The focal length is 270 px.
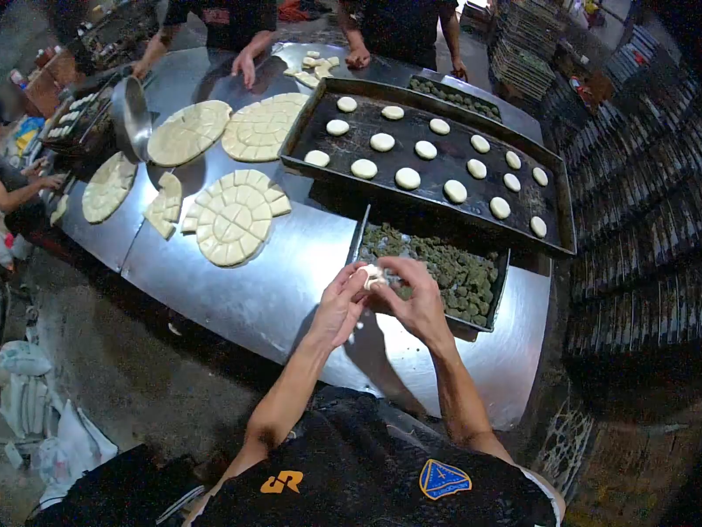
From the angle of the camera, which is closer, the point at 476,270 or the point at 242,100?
the point at 476,270

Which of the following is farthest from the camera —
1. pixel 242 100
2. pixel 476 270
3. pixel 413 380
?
pixel 242 100

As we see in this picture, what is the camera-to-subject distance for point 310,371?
398 mm

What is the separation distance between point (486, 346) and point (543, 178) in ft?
1.80

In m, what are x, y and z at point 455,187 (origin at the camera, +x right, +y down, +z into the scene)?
(0.260, -0.187, 0.614)

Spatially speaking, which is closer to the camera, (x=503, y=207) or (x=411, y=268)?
(x=411, y=268)

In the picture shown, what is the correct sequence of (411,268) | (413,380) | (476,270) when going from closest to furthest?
(411,268), (413,380), (476,270)

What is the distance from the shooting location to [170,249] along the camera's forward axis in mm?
621

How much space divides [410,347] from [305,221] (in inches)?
15.52

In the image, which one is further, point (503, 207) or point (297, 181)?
point (297, 181)

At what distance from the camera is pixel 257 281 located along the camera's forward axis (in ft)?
2.02

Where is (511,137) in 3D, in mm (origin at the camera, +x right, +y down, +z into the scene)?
(553, -424, 725)

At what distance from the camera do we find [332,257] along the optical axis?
25.39 inches

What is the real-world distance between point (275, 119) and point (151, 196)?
0.48m

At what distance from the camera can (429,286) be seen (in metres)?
0.38

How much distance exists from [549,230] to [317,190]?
676 millimetres

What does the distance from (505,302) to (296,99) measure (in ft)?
3.00

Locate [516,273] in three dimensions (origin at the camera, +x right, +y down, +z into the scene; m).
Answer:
(0.456, 0.025, 0.643)

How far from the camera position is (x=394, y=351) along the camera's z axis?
585mm

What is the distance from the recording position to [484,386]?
0.56m

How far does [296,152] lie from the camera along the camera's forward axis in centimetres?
63.8

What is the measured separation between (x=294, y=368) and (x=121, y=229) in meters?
0.77

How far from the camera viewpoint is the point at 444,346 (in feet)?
1.19
